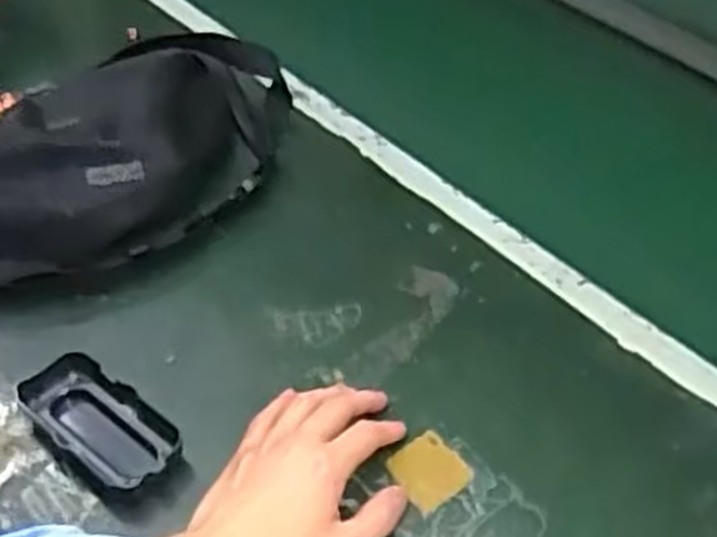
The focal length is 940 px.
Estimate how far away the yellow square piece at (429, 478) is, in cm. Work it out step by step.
Endpoints: (407, 442), (450, 499)
Physical span ~ 4.5 cm
Apparent span = sqrt((450 - 407)**2 + (499 - 442)**2) = 71 px
Distance from the camera = focal length * physical span / apparent span = 940 * 4.5 / 71 = 59.6 cm
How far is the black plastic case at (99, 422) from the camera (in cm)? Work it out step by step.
Endpoints: (44, 368), (158, 477)
Physical span ~ 9.7 cm
Apparent span = sqrt((158 - 44)**2 + (477 - 368)**2) = 158 px
Distance from the camera = focal length * physical span / apparent span = 940 * 9.7 / 158 = 57.7 cm
